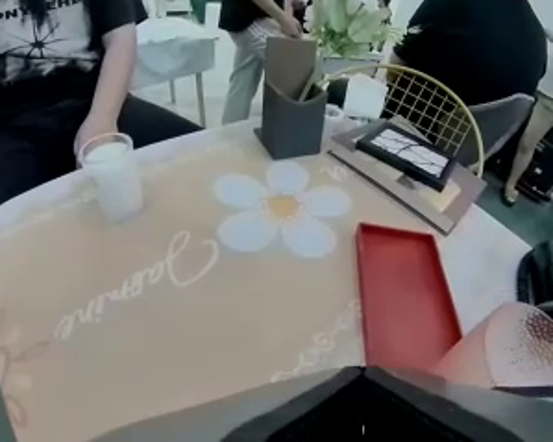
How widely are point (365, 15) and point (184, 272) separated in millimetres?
416

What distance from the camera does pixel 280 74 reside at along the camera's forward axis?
1.244 ft

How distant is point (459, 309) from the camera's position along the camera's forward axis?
252 millimetres

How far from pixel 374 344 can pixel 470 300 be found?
14.1 cm

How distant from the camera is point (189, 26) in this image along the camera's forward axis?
1732mm

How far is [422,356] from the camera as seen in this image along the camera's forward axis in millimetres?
213

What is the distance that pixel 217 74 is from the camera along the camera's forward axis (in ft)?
8.845

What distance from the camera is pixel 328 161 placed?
0.427 metres

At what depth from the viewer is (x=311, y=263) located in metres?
0.288

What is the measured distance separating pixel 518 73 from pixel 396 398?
96.2cm

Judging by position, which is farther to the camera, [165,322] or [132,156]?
[132,156]

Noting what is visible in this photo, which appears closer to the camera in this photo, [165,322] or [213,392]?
[213,392]

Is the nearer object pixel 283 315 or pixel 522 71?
pixel 283 315

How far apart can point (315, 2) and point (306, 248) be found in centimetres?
39.4

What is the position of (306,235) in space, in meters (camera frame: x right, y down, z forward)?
(0.033, 0.017, 0.315)

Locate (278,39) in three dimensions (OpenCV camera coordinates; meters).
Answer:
(-0.009, -0.245, 0.351)

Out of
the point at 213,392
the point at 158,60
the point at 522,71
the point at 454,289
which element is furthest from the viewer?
the point at 158,60

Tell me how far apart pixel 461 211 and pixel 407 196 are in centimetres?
8.1

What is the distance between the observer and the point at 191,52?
5.376 feet

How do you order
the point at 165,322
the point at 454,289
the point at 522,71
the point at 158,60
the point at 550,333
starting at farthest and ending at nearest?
the point at 158,60 → the point at 522,71 → the point at 454,289 → the point at 165,322 → the point at 550,333

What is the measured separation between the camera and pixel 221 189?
1.177 feet

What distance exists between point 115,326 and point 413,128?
2.508 ft

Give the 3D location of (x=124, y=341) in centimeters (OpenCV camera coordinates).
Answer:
(-13.0, 9.6, 22.1)
